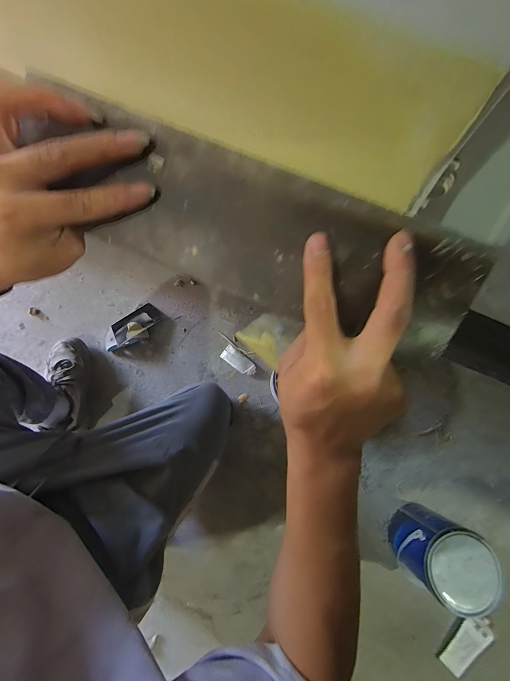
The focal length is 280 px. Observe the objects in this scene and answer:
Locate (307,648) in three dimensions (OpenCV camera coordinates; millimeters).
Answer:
(43, 251, 227)

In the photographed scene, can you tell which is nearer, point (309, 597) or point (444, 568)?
point (309, 597)

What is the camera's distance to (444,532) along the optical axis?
1.818 ft

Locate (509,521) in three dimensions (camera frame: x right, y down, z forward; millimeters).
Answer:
(643, 457, 702)

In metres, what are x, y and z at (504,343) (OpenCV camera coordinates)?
(0.387, 0.005, 0.431)

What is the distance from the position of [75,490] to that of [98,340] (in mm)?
454

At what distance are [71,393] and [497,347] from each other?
847 millimetres

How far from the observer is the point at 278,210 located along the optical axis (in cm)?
18.7

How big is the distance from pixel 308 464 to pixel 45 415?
25.42 inches

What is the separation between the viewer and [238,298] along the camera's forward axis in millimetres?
203

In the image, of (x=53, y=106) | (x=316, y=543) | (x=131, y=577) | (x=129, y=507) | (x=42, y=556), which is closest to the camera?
(x=53, y=106)

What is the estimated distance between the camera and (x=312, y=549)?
24.0cm

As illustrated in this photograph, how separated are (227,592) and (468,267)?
0.820 meters

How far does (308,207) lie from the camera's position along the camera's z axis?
7.22 inches

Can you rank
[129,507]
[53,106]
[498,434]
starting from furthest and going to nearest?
[498,434] > [129,507] > [53,106]

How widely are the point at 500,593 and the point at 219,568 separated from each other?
1.832 ft

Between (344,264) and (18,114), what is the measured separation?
0.734ft

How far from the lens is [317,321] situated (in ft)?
0.581

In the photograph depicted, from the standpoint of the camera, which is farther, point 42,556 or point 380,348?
point 42,556

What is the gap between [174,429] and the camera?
533mm

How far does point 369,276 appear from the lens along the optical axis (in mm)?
185

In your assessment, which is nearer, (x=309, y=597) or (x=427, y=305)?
(x=427, y=305)

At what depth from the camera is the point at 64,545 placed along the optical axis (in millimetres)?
306
